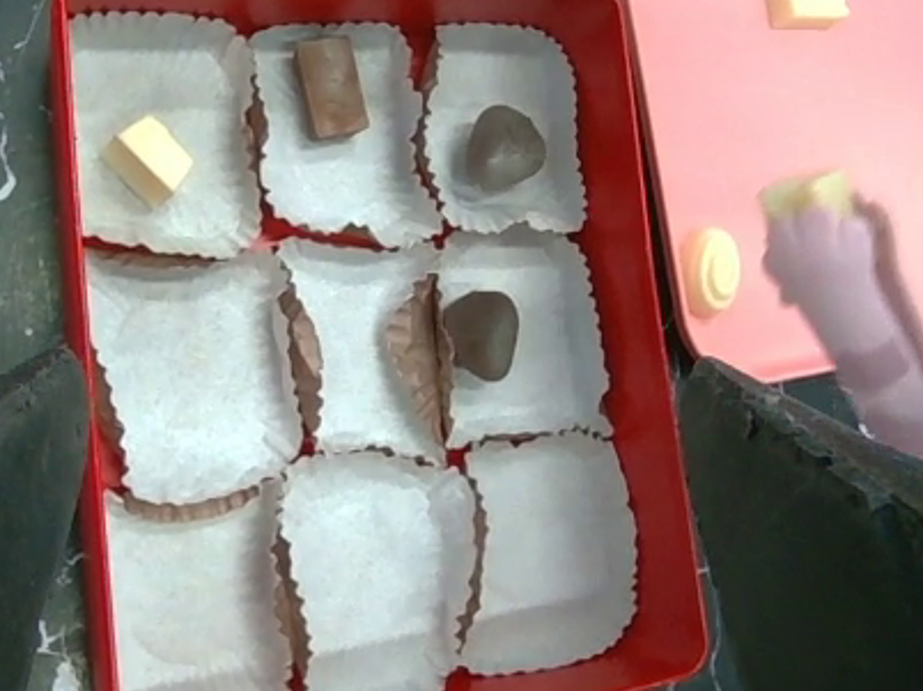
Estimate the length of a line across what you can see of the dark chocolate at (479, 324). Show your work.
Real size: about 3.1 cm
Edges: (479, 292), (479, 377)
Apparent size = 377 - 292 = 85 px
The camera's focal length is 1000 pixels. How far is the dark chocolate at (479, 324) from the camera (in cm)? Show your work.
Distance = focal length * real size / apparent size = 1000 * 3.1 / 85 = 36.5 cm
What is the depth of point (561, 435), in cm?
38.0
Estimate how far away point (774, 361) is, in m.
0.437
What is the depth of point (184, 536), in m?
0.338
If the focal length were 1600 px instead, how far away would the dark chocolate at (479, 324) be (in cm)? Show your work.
Distance = focal length * real size / apparent size = 1600 * 3.1 / 85 = 58.4 cm
